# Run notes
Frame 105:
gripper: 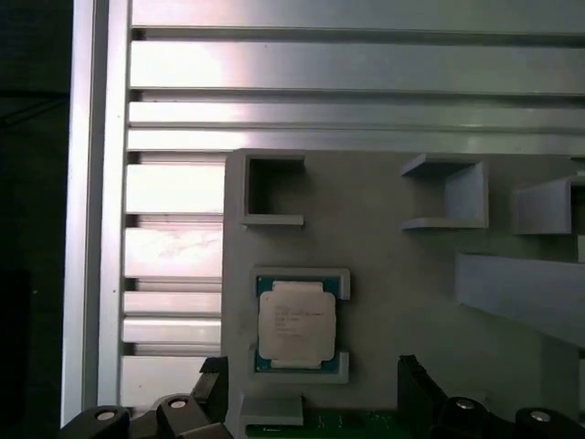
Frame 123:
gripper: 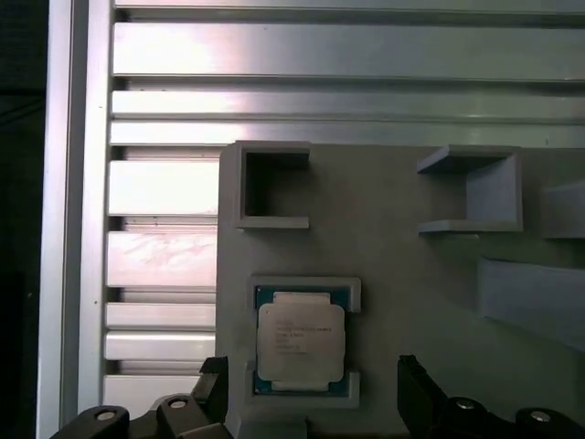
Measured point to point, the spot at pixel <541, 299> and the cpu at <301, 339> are 0.106 metres apart.
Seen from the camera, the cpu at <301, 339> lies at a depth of 0.178 metres.
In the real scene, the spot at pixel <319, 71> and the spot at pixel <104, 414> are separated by 0.189 metres, point to point.
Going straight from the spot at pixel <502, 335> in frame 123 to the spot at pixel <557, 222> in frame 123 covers 0.066 metres.
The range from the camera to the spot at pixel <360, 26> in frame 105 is 0.232 metres.
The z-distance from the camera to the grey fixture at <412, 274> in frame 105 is 0.219 metres.
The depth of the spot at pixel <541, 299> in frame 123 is 0.150 metres.
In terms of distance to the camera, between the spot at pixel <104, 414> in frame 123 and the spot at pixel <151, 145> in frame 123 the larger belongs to the spot at pixel <151, 145> in frame 123.
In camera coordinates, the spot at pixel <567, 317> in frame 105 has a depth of 0.133 metres.
